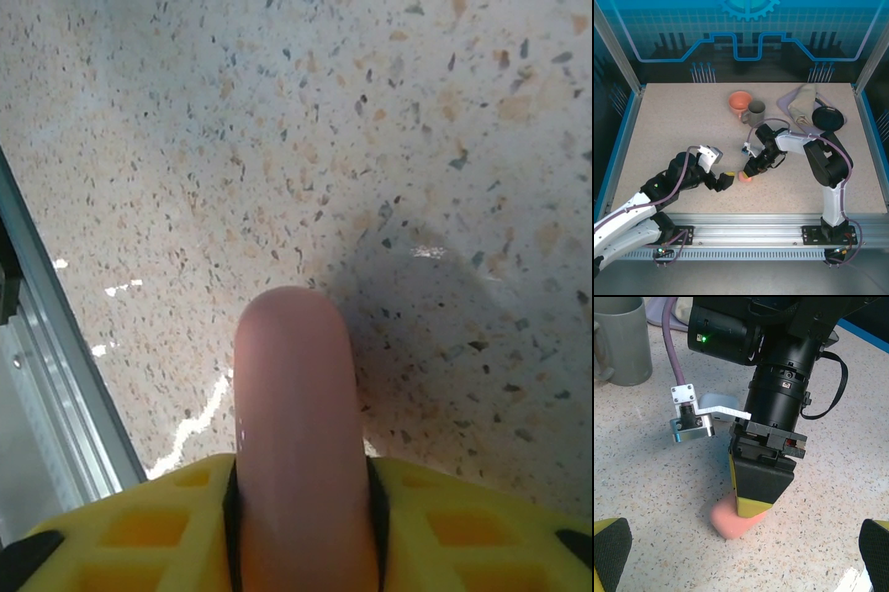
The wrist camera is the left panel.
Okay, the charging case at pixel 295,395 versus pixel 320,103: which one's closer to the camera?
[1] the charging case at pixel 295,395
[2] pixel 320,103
1

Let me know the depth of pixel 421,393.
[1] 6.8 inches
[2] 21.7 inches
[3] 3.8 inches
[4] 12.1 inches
3

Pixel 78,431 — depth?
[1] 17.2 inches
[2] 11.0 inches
2

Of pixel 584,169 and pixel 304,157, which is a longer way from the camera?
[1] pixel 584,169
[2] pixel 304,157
2

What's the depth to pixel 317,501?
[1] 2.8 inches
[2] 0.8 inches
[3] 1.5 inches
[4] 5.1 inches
1

